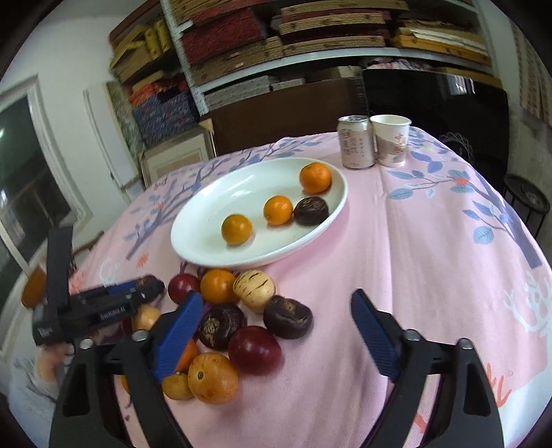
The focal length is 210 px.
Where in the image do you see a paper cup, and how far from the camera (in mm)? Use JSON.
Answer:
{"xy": [391, 140], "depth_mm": 287}

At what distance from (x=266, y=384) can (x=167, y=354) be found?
0.335ft

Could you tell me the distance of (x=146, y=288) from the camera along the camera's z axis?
0.670 ft

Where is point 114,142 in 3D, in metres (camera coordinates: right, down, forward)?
(-1.143, -0.646, 1.058)

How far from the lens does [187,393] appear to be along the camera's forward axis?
12.6cm

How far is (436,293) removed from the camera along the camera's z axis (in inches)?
5.58

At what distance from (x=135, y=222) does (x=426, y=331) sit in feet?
1.893

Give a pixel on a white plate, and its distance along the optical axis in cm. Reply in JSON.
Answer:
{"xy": [207, 221], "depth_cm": 32.9}

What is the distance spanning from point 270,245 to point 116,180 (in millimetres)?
1468

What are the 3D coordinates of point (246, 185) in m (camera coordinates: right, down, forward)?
(-0.056, -0.090, 0.377)

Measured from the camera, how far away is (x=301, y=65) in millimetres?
938

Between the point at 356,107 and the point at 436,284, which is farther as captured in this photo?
the point at 356,107

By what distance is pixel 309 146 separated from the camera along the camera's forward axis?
1.563ft

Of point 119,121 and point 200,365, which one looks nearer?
point 200,365

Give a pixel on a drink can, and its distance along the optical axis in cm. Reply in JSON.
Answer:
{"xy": [356, 142], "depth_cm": 31.5}

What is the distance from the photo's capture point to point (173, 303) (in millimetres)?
221

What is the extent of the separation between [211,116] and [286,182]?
1.015 meters

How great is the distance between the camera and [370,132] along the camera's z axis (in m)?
0.304

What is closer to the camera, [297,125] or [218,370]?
[218,370]

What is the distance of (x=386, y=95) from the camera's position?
74.3 centimetres
